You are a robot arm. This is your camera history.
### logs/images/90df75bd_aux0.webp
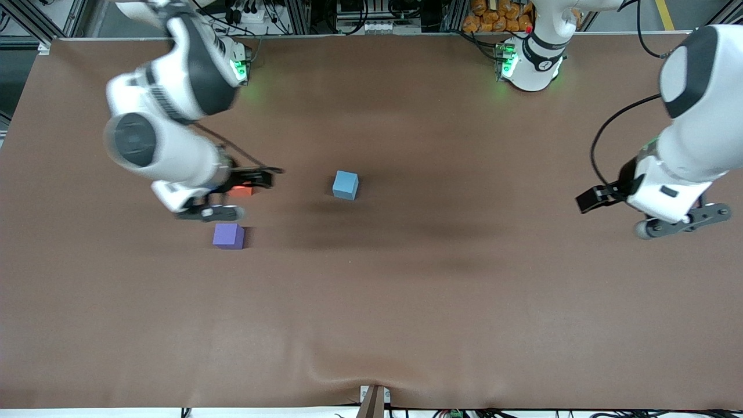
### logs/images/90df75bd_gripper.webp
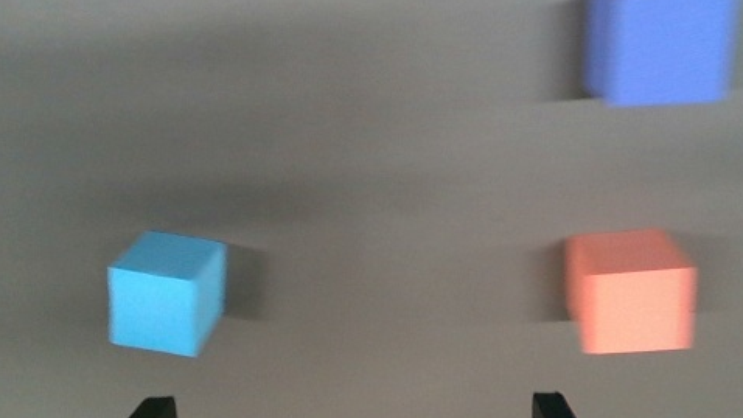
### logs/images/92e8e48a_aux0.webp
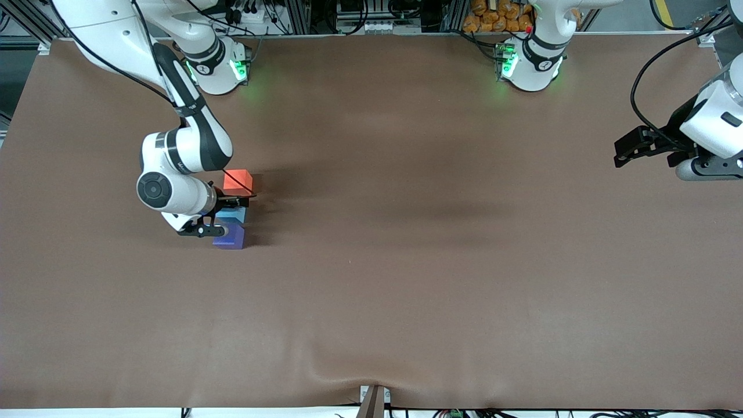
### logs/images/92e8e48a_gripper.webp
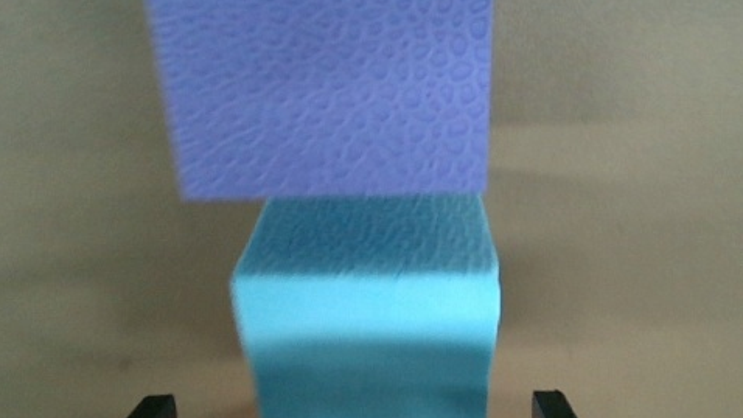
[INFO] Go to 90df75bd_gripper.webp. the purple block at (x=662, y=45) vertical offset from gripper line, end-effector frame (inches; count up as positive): 4.6
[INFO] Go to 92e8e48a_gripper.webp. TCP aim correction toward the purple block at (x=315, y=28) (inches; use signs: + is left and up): 0.2, 3.7
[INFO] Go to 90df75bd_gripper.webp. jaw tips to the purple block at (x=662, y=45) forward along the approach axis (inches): 6.9
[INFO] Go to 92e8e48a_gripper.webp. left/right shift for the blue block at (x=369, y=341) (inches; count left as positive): -0.2
